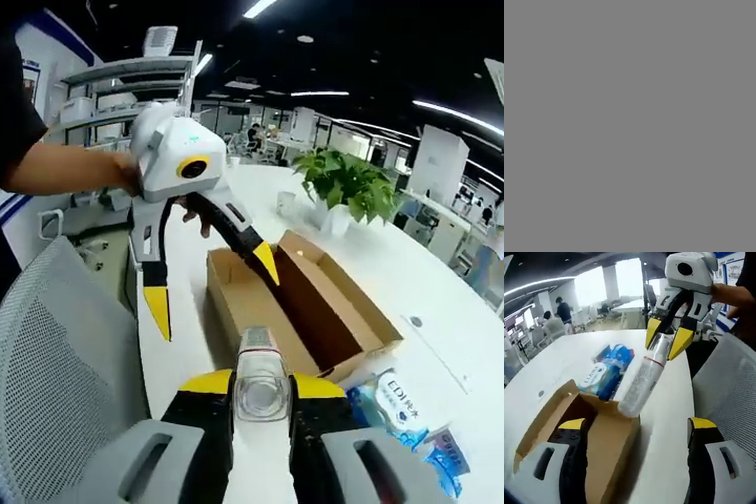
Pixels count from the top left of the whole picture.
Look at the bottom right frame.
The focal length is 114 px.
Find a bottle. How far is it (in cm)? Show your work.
Position in the image: (641, 383)
Edge pixels: (638, 369), (657, 379)
Size in the image = sqrt((657 - 638)**2 + (379 - 369)**2) = 21 px
Real size ~ 2.7 cm
Depth = focal length * real size / size in the image = 114 * 2.7 / 21 = 14.7 cm
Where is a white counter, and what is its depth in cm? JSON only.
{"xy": [555, 375], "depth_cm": 47.5}
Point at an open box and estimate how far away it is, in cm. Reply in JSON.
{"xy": [595, 434], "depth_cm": 25.1}
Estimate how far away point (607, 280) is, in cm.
373.9
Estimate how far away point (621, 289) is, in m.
3.95
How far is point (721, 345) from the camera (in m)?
0.26
